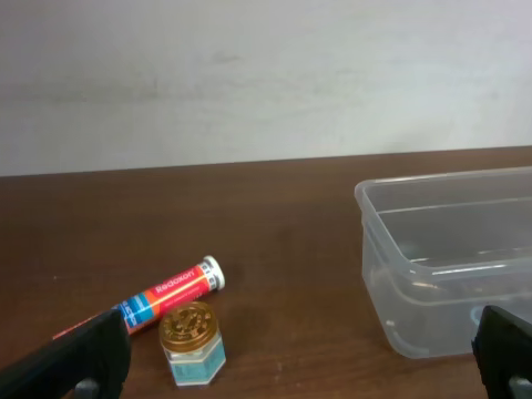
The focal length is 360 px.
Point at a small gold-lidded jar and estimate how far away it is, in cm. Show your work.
Position in the image: (190, 336)
Endpoints: (166, 354), (219, 336)
Apparent size = sqrt((219 - 166)^2 + (354 - 336)^2) = 56 px
Real size ≈ 3.7 cm
Depth = focal length * real size / apparent size = 360 * 3.7 / 56 = 23.8 cm
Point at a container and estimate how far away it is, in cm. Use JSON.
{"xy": [530, 239], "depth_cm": 38.7}
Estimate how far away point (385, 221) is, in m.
0.348
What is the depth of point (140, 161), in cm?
60.0
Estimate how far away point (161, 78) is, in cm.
54.0
